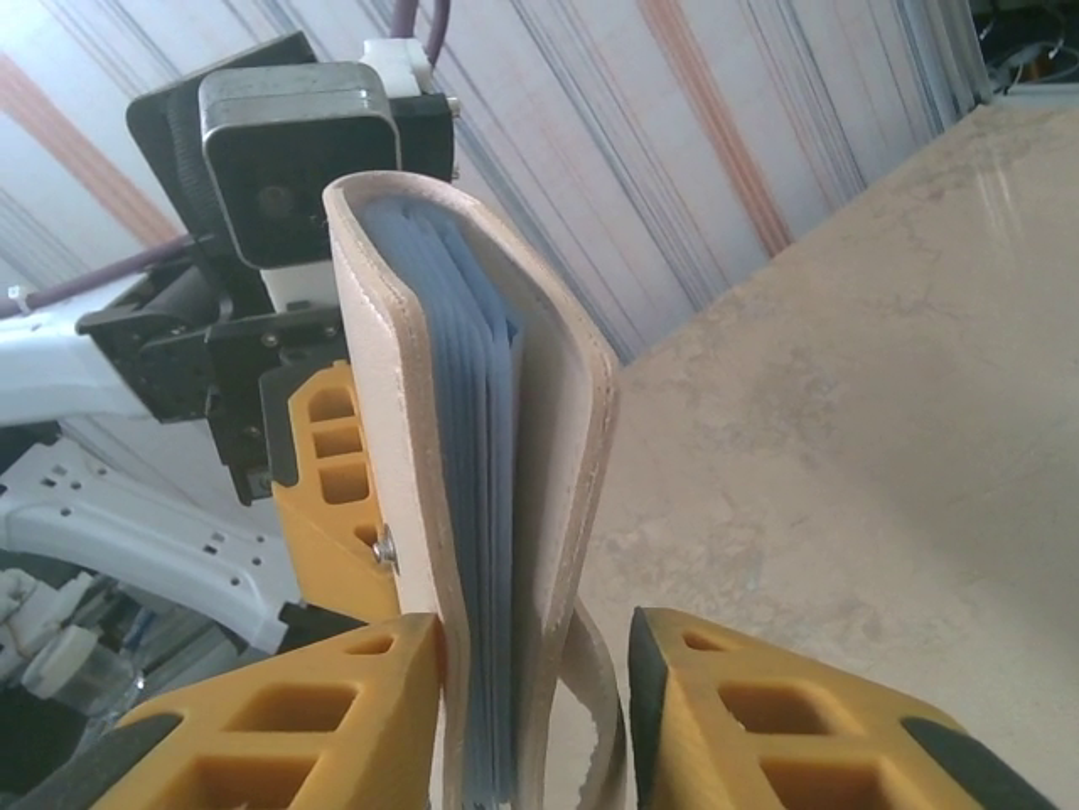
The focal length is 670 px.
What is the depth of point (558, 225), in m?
0.714
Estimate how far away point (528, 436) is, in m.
0.087
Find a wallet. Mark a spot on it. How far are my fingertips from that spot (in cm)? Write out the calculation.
Where the fingertips would meet: at (540, 640), depth ~ 9.4 cm
Wallet: at (484, 370), depth ~ 8.1 cm
Forward = object depth - fingertip depth = 8.1 - 9.4 = -1.3 cm
Right of the fingertips ~ -0.7 cm
Down from the fingertips ~ -3.8 cm
Total distance = sqrt(forward**2 + right**2 + down**2) = sqrt((-1.3)**2 + (-0.7)**2 + (-3.8)**2) = 4.1 cm
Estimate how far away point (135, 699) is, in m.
0.832
